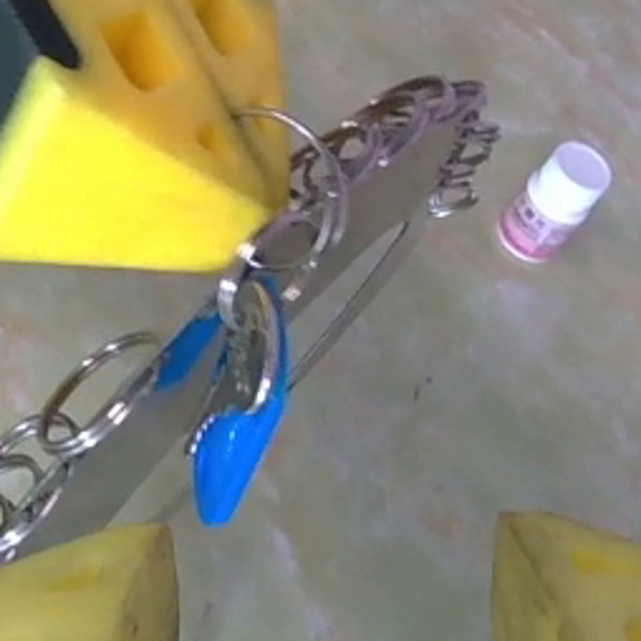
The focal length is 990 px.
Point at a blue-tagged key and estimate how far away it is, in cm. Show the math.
Location: (246, 407)
Endpoints: (213, 394), (281, 415)
Span in the image = sqrt((281 - 213)**2 + (415 - 394)**2) = 71 px
Actual span ~ 1.0 cm
Distance from the camera = focal length * actual span / span in the image = 990 * 1.0 / 71 = 13.9 cm
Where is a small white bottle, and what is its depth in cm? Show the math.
Location: (571, 180)
Endpoints: (514, 256), (594, 149)
Span in the image = sqrt((594 - 514)**2 + (256 - 149)**2) = 134 px
Actual span ~ 5.7 cm
Distance from the camera = focal length * actual span / span in the image = 990 * 5.7 / 134 = 42.1 cm
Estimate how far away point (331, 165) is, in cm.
14.5
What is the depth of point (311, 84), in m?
0.449
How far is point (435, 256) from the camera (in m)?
0.408
